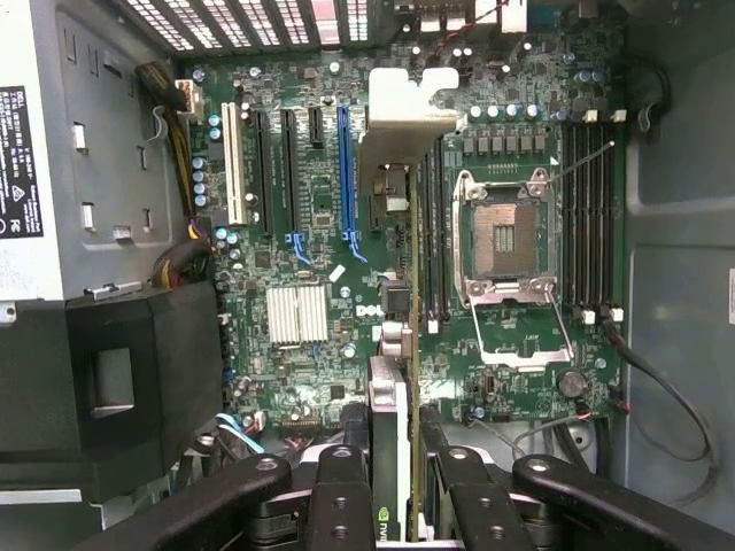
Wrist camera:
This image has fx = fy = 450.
If you measured straight from the spot at pixel (458, 409) to the motherboard at (299, 230) with a ruler, what would you get? A rough figure will do.
about 186 millimetres
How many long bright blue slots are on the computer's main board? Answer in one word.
One
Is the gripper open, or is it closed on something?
The gripper is closed on a graphics card standing upright between its fingers.
How far does the camera sit from the spot at pixel (131, 289)? A rough figure will do.
about 254 millimetres
Find the distance between the spot at pixel (720, 240) and the spot at pixel (180, 224). A rough figure will do.
about 343 millimetres
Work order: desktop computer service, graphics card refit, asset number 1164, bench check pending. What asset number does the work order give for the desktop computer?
The work order gives asset number 1164.
What's the distance from my viewpoint to the motherboard at (299, 230)? A rough figure will do.
about 339 millimetres
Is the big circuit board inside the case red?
No, the big circuit board is green.
